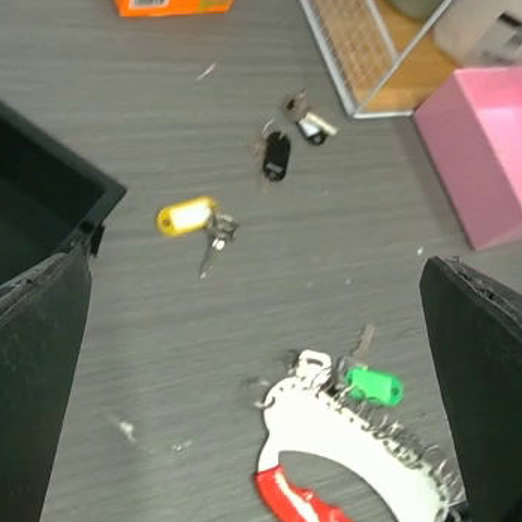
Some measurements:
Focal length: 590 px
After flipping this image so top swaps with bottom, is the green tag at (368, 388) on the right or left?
Right.
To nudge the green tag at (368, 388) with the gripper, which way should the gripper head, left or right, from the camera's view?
Right.
